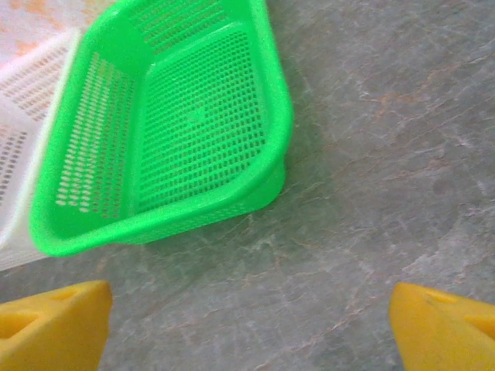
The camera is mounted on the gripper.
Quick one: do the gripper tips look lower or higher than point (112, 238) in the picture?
The gripper tips are lower in the picture.
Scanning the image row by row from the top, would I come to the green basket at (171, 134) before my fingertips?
Yes.
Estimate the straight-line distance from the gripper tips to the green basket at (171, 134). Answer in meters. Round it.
Measured at the fingertips, my distance to the green basket at (171, 134) is 0.33 meters.
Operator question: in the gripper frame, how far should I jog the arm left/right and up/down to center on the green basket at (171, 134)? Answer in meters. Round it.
To center the green basket at (171, 134) on the tool axis, the gripper moves 0.10 meters left and 0.04 meters down.
